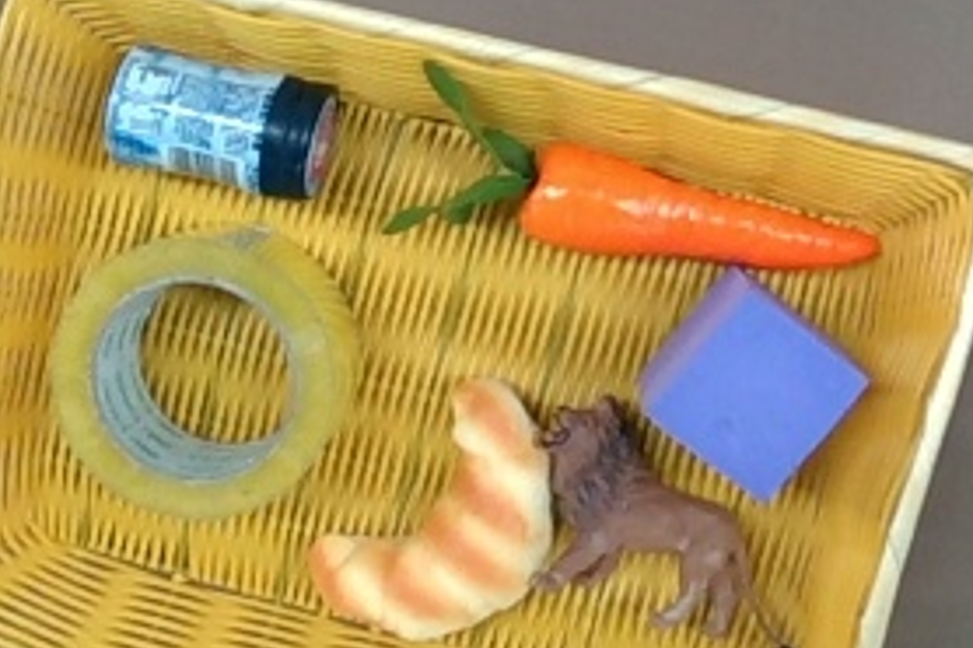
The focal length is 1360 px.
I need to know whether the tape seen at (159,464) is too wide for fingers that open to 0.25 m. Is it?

no

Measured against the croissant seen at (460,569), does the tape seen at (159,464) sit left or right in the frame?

left

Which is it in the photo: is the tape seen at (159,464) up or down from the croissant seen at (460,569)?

up

